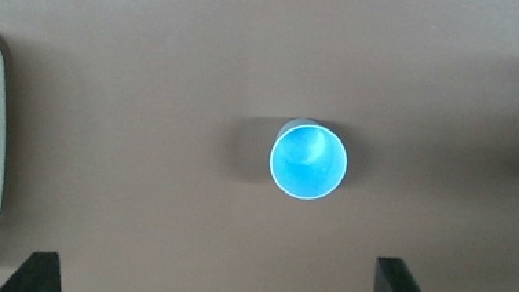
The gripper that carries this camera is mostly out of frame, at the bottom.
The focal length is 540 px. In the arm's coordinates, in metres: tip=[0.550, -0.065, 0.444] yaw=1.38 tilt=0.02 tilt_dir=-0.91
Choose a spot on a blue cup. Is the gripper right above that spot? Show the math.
Blue cup: pixel (307, 157)
Going straight down, the gripper lands at: (248, 98)
Offset right in the image ≈ 0.065 m
Offset up in the image ≈ -0.067 m
Image right, in the arm's axes = (cos(yaw), sin(yaw)) = (cos(1.38), sin(1.38)) = (0.190, 0.982)
Image up, in the arm's axes = (-sin(yaw), cos(yaw)) = (-0.982, 0.190)
Move = offset right × image right + offset up × image up = 0.065 × (0.190, 0.982) + (-0.067) × (-0.982, 0.190) = (0.078, 0.051) m
Goal = tip + move = (0.550, -0.065) + (0.078, 0.051) = (0.628, -0.014) m
Length of the move = √(0.078² + 0.051²) = 0.093 m
Lined up (within 0.02 m)? 0.093 ≥ 0.02, so no
